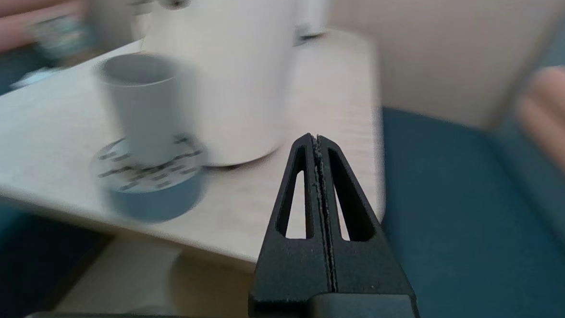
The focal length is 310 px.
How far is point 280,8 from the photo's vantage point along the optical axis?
34.3cm

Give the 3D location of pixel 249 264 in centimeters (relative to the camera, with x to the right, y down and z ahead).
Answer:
(-3.7, 11.7, 34.6)

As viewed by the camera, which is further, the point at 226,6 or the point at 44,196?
the point at 44,196

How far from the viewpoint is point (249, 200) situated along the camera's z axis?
1.326 ft

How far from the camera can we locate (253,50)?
13.93 inches

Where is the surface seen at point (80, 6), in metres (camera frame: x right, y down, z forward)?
(-0.850, -0.642, 1.308)

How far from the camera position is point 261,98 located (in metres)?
0.399

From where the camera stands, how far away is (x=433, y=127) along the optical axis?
1279 millimetres

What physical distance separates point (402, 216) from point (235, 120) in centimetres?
63.1

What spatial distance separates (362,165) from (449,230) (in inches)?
19.40

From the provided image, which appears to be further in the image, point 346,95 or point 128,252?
point 128,252

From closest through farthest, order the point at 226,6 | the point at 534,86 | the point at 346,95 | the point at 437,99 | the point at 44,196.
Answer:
the point at 226,6
the point at 44,196
the point at 346,95
the point at 534,86
the point at 437,99

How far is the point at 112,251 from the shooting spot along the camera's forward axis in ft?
3.644

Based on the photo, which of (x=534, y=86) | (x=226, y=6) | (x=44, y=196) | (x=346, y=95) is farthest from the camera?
(x=534, y=86)

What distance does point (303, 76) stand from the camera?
0.758 metres

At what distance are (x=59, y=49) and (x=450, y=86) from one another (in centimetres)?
154.9

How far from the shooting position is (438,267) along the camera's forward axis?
72.8 centimetres

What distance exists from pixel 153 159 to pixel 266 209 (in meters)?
0.150

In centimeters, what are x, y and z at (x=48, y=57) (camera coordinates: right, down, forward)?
(-94.2, -40.8, 124.8)

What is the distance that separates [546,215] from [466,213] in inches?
10.65

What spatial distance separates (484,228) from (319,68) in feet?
2.070

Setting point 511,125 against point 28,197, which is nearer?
point 28,197

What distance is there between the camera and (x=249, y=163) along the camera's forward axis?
463mm
